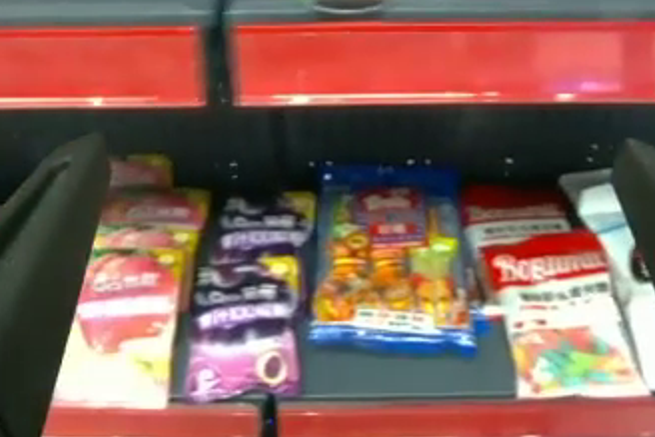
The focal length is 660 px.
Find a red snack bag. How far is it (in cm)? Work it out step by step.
Location: (550, 270)
Edge pixels: (542, 237), (582, 393)
Size in the image = √((582 - 542)² + (393 - 237)²) = 161 px
True size ≈ 16.0 cm
Distance = focal length × true size / size in the image = 660 × 16.0 / 161 = 65.6 cm
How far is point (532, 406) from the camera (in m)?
0.616
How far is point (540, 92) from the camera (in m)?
0.328
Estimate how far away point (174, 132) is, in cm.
76.8
